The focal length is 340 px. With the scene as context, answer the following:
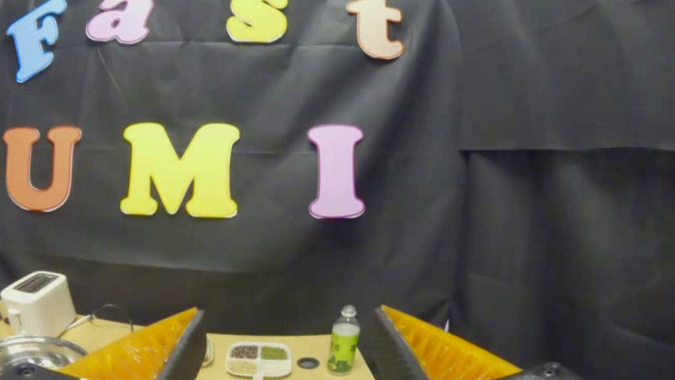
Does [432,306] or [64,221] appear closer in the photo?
[64,221]

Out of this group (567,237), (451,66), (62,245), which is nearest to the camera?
(567,237)

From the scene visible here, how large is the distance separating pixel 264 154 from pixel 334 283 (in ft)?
1.662

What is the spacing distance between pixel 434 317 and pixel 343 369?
0.535 metres

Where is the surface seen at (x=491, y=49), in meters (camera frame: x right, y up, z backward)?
(0.516, 0.500, -0.898)

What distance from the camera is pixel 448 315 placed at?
105.9cm

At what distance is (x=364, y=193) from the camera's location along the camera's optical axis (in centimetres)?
102.2

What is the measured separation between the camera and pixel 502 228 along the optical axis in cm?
86.8

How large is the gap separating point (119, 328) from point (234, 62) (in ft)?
3.225

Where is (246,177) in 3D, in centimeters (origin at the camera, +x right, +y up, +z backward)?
(-26.7, 4.3, -95.1)

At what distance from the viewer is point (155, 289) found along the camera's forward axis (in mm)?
864

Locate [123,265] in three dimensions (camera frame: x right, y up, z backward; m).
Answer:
(-0.640, -0.267, -0.830)

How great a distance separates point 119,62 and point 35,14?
0.503 m

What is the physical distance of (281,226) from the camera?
0.967 meters

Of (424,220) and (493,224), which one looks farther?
(424,220)

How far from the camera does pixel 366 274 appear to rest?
3.384ft

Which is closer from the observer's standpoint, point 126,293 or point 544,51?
point 544,51

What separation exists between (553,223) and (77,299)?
1.402 metres

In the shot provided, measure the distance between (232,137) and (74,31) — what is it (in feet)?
2.431

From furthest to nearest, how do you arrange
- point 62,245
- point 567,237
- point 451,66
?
point 451,66, point 62,245, point 567,237

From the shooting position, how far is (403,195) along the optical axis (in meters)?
1.044

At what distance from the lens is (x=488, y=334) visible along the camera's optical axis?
82.8cm

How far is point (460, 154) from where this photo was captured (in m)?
1.065
